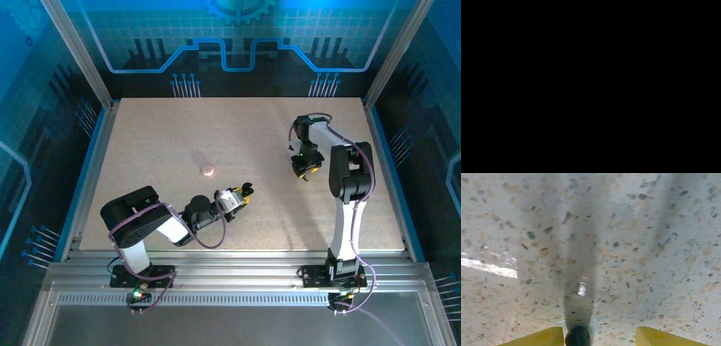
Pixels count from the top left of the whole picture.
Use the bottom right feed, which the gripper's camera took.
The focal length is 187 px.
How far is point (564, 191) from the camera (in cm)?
6.3
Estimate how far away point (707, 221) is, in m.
0.073
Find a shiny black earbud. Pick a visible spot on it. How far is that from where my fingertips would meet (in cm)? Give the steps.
Where the fingertips would meet: at (599, 335), depth ≈ 9.3 cm
Shiny black earbud: at (578, 341), depth ≈ 9.0 cm
Forward = object depth - fingertip depth = 9.0 - 9.3 = -0.3 cm
Right of the fingertips ≈ -1.0 cm
Down from the fingertips ≈ 0.2 cm
Total distance = sqrt(forward^2 + right^2 + down^2) = sqrt((-0.3)^2 + (-1.0)^2 + 0.2^2) = 1.1 cm
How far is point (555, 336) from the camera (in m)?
0.078
